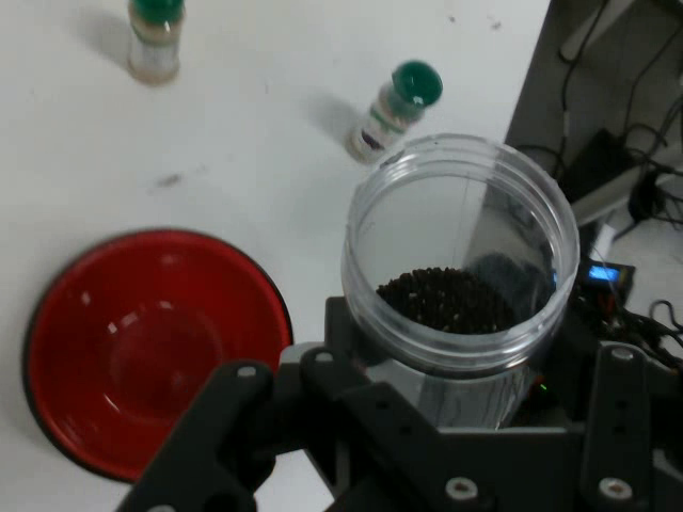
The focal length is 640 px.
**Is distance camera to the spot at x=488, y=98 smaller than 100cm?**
yep

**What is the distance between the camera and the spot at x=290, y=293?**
48.6cm

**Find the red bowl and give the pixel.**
x=139, y=352

